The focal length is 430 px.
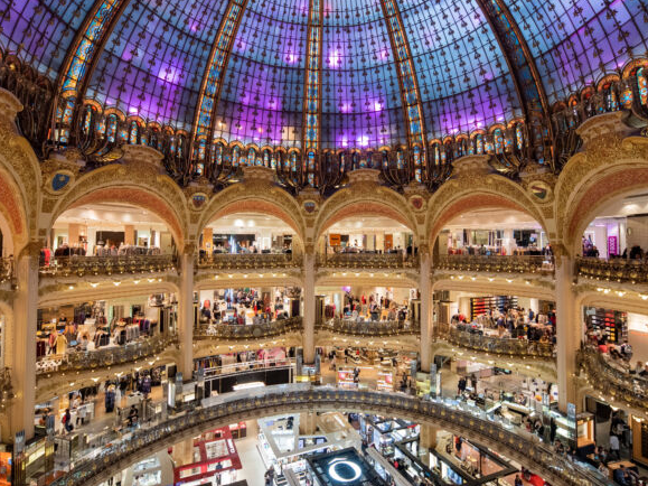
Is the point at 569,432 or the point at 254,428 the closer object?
the point at 569,432

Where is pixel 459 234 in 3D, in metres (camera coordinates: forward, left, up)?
(34.95, -11.09, 0.72)

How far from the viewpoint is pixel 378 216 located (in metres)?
31.1

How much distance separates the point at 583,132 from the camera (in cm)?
1845

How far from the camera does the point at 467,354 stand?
84.3 ft

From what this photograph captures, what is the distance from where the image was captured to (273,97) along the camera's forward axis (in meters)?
28.1

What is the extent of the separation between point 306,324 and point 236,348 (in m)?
4.91

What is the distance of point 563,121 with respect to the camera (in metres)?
21.1

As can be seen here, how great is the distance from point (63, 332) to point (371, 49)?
25406mm

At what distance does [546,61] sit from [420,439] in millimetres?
22717

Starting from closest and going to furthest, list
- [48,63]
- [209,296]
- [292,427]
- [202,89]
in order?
[48,63] < [202,89] < [292,427] < [209,296]

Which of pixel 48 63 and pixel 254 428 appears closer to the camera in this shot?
pixel 48 63

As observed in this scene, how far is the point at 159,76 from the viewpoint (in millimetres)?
24440

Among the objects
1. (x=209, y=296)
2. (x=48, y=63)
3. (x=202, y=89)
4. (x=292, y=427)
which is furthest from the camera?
(x=209, y=296)

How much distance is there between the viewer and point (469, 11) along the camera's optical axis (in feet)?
74.9

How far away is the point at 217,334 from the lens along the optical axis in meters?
28.2

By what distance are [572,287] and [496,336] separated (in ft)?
17.3

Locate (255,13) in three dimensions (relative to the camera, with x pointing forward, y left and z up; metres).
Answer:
(24.83, 3.96, 13.37)

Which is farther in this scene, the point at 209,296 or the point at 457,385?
the point at 209,296

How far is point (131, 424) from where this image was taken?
73.2 feet

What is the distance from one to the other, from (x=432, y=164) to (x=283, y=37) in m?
12.2

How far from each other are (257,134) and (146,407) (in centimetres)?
1769

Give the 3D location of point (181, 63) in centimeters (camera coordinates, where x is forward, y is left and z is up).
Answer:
(2475, 820, 1042)
